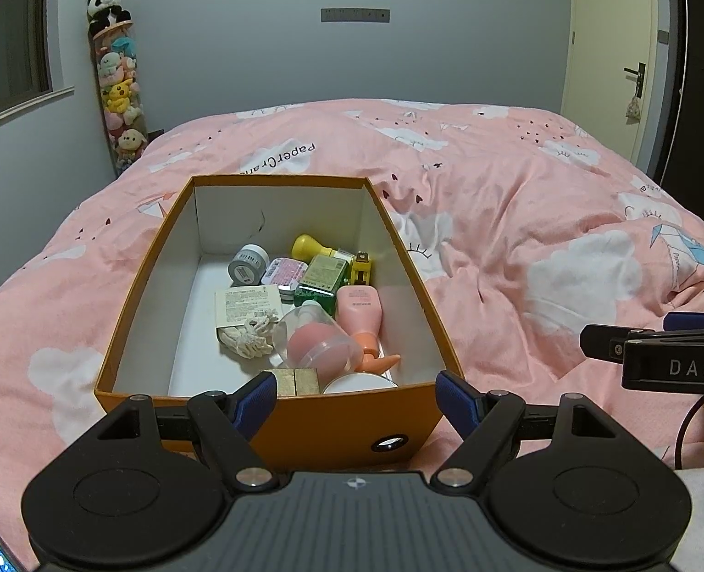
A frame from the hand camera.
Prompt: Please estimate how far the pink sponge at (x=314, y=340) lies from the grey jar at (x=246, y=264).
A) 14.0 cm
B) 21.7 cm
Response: A

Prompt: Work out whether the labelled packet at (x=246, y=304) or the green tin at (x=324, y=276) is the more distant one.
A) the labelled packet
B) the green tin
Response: B

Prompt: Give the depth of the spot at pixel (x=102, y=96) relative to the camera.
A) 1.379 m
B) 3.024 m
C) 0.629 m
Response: A

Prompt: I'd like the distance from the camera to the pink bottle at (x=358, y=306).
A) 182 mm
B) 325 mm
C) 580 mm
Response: B

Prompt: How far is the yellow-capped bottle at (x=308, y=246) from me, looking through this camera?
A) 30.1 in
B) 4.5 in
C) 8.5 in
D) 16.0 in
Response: D

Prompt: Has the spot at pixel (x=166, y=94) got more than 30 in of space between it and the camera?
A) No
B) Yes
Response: B

